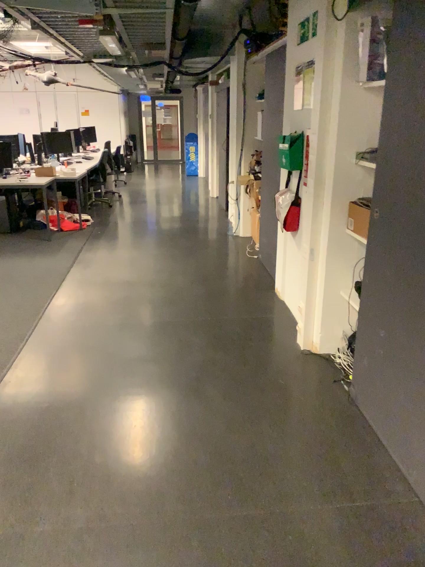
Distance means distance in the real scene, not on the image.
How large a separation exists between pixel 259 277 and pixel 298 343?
4.74 ft

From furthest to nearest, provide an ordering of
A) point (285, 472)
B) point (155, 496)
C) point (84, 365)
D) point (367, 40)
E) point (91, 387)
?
point (84, 365) > point (91, 387) > point (367, 40) > point (285, 472) > point (155, 496)

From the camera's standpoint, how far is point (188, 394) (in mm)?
2666

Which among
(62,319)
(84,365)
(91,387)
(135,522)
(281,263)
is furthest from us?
(281,263)

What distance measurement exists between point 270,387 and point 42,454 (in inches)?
49.9

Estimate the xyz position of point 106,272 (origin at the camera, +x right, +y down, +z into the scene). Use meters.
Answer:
(-1.06, -0.05, 4.71)

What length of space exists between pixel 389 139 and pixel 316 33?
1.12 metres

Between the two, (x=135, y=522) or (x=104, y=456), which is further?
(x=104, y=456)

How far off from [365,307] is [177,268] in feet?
9.04

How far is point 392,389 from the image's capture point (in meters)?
2.13

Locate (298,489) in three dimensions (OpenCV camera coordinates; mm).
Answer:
(368, 896, 1986)

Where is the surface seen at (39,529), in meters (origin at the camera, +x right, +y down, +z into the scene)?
(-0.66, 0.96, 1.80)

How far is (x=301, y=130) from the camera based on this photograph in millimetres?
3410

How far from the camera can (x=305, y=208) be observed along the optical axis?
3047 millimetres

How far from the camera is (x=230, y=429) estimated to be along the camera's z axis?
93.2 inches

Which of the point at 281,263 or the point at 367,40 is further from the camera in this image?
the point at 281,263

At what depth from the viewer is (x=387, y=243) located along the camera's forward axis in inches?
84.2

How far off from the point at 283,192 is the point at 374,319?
162 centimetres

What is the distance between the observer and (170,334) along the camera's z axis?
3398 mm

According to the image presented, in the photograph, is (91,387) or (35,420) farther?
(91,387)

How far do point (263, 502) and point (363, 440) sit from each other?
645 mm

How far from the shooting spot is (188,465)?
6.97ft

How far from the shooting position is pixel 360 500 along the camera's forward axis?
1.93 m
